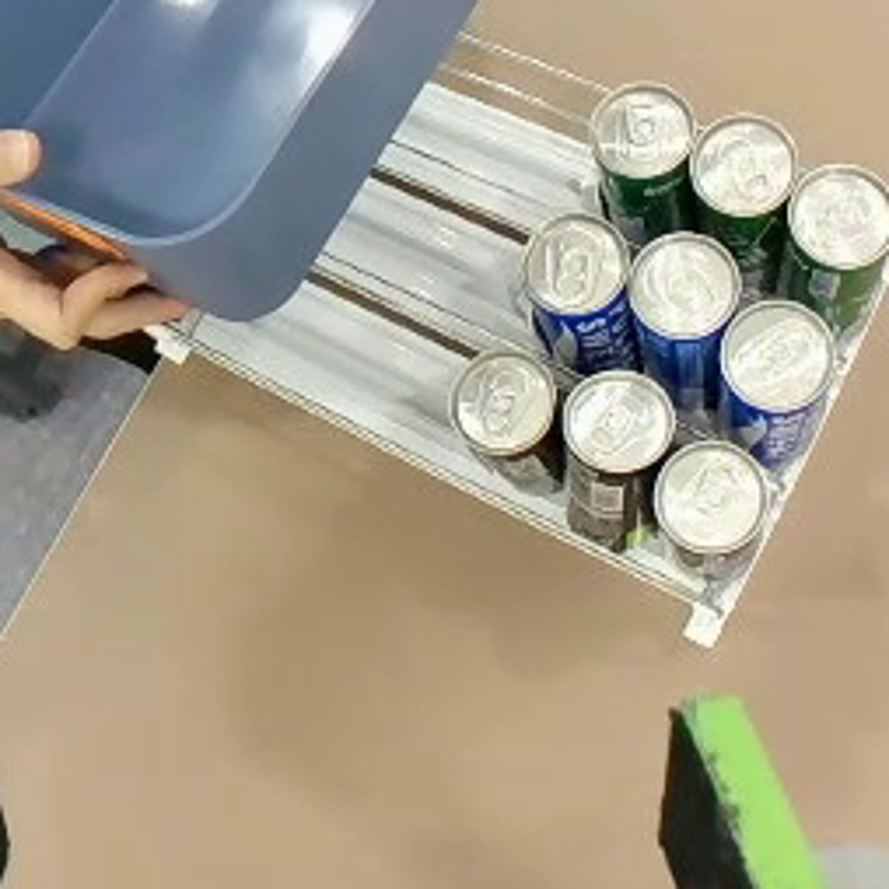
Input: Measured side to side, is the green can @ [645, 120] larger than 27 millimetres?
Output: Yep
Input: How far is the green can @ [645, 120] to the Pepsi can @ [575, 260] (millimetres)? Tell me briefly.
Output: Roughly 77 millimetres in a straight line.
